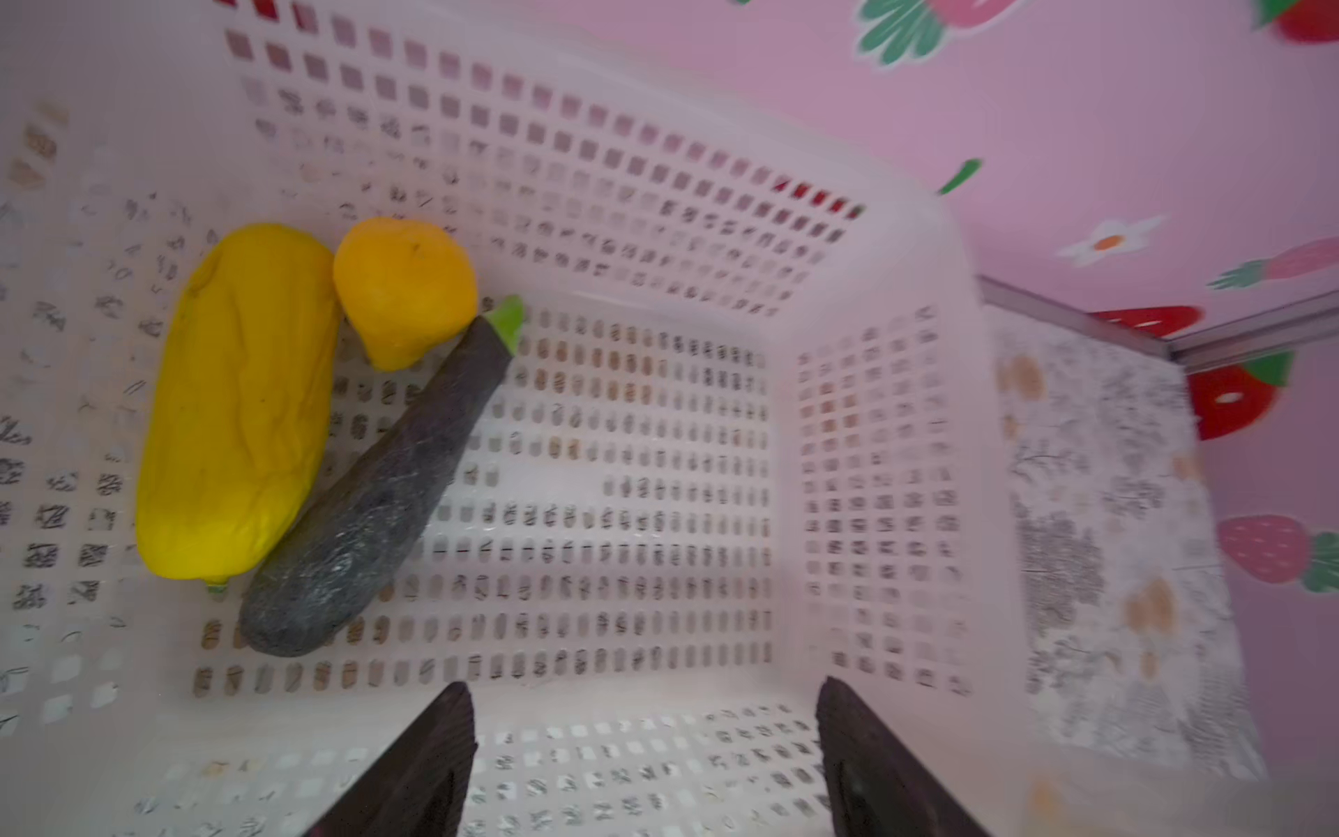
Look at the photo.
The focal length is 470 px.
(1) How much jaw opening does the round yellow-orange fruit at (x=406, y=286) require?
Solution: 5.2 cm
